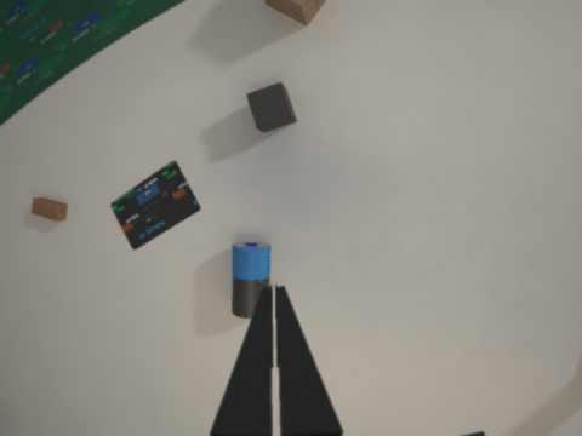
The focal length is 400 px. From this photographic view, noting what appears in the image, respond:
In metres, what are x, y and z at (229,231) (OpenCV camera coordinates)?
(-0.055, 0.013, 0.360)

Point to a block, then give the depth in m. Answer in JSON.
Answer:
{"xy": [49, 208], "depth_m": 0.369}

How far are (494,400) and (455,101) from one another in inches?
11.49

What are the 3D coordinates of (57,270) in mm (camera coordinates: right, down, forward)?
(-261, 59, 394)

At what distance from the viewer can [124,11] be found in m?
1.06

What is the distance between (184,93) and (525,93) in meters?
0.32

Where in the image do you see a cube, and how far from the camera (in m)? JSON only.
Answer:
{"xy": [272, 108], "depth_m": 0.314}

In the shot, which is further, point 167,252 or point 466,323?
point 167,252

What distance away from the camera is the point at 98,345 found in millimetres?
395

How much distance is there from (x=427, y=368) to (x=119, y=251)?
32.3cm

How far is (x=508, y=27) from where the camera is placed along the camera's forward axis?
1.003ft

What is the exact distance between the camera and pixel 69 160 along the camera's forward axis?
0.38m

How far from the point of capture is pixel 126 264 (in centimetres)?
37.9

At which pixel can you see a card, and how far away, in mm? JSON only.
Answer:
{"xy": [155, 205], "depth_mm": 367}

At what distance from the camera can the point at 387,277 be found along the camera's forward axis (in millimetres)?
344

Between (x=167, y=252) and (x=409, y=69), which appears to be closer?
(x=409, y=69)

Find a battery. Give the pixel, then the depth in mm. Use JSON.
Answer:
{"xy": [249, 276], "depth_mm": 327}

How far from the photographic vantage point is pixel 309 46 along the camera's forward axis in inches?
13.16

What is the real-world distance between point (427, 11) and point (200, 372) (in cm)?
41.0

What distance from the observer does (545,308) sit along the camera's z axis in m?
0.33

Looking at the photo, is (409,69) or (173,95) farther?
(173,95)
